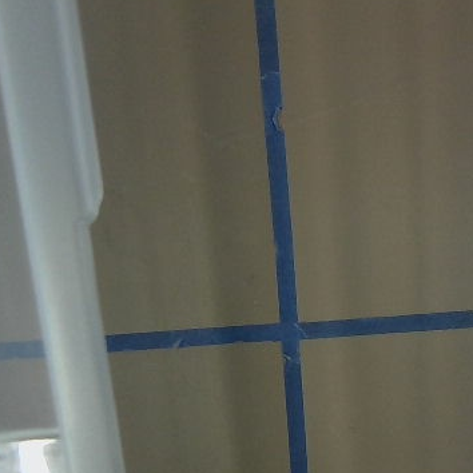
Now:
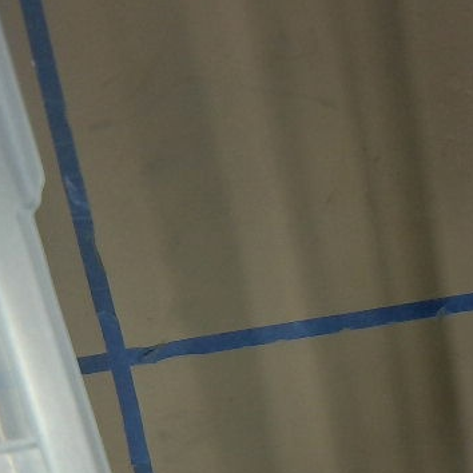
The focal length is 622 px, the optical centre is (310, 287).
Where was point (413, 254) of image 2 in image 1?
[150, 285]
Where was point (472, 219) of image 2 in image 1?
[209, 257]
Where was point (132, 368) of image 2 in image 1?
out of view
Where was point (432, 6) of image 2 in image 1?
[167, 49]
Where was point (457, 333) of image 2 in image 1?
[195, 366]
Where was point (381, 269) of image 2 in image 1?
[118, 296]
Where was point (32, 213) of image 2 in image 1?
out of view
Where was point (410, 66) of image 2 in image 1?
[146, 104]
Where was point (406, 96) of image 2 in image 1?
[143, 133]
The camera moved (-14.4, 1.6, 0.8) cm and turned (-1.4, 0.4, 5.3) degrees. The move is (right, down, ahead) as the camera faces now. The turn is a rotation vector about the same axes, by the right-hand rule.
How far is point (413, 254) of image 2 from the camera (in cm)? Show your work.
In image 1: (150, 285)
Lens distortion: small
Corrected for the turn = (150, 285) rotated by (1.4, -0.4, -5.3) degrees = (145, 285)
Shift in x = 145 - 413 = -268 px
Pixels from centre = 145 - 310 = -165 px
Depth = (focal length · move right - pixels from centre · move ahead) / shift = (622 · (-14.4) - (-165) · 0.8) / (-268) = (-8956.8 - (-132)) / (-268) = -8824.8 / (-268) = 32.9 cm
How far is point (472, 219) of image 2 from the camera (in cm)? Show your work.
In image 1: (209, 257)
Lens distortion: small
Corrected for the turn = (209, 257) rotated by (1.4, -0.4, -5.3) degrees = (201, 251)
Shift in x = 201 - 472 = -271 px
Pixels from centre = 201 - 310 = -109 px
Depth = (focal length · move right - pixels from centre · move ahead) / shift = (622 · (-14.4) - (-109) · 0.8) / (-271) = (-8956.8 - (-87.2)) / (-271) = -8869.6 / (-271) = 32.7 cm
